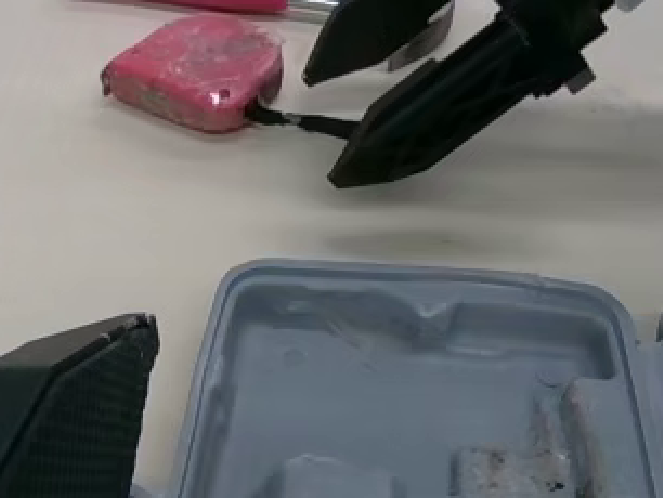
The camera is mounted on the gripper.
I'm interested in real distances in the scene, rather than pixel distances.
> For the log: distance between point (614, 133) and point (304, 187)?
Estimated: 12.6 centimeters.
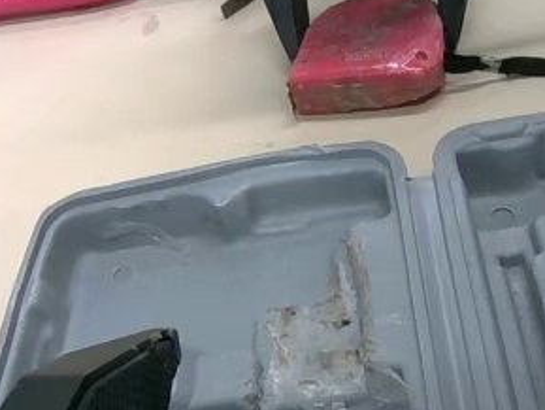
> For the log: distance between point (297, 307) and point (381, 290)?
Estimated: 2.5 centimeters.
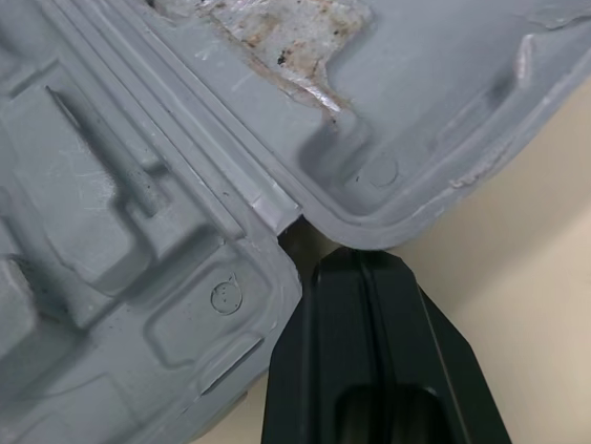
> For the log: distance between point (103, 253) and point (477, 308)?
Estimated: 8.7 centimeters.
